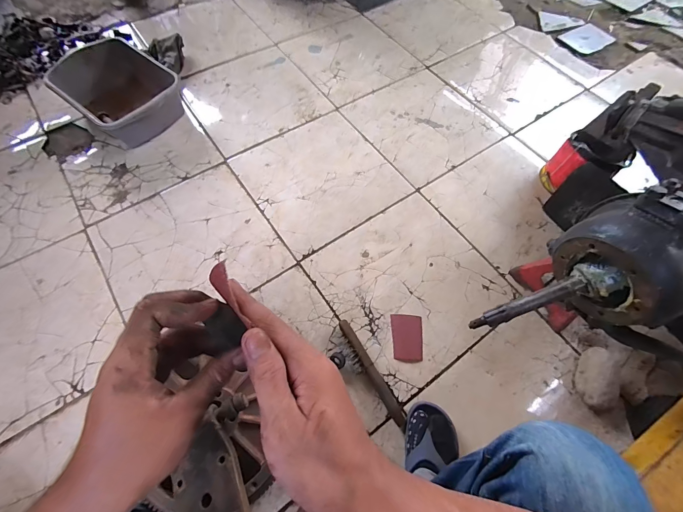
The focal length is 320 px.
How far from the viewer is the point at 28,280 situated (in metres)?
0.751

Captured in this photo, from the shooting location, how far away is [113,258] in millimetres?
800

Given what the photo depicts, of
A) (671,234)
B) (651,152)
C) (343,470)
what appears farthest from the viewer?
(651,152)

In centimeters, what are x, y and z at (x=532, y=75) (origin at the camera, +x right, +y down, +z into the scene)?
(68.7, -65.0, 114.3)

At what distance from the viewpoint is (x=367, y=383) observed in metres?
0.677

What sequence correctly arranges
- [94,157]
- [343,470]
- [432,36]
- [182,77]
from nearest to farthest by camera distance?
1. [343,470]
2. [94,157]
3. [182,77]
4. [432,36]

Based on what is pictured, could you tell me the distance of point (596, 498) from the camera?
224mm

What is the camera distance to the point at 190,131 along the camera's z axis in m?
0.978

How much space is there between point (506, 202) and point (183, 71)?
113.3cm

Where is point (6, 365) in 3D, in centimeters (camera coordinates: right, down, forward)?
(-68.7, 22.5, 65.3)

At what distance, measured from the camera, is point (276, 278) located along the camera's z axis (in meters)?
0.787

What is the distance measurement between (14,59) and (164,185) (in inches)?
28.40

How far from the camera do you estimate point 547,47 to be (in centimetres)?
121.0

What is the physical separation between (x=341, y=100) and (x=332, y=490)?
110.8 cm

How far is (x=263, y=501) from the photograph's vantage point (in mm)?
582

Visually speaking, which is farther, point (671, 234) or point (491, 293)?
point (491, 293)

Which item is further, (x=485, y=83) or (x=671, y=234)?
(x=485, y=83)

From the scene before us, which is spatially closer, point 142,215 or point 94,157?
point 142,215

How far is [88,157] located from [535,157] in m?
1.359

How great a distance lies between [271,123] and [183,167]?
299 millimetres

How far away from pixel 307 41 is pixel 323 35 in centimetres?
7.0

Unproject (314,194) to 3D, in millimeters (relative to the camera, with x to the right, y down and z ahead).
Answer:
(-77, -174, 894)

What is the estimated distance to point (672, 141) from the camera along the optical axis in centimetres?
63.9
